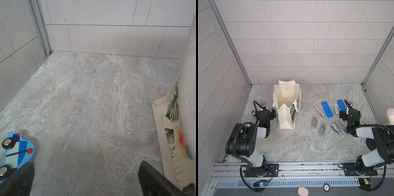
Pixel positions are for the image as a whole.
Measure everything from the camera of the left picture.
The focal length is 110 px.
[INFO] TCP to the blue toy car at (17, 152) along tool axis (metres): 0.049
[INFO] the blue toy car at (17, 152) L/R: left
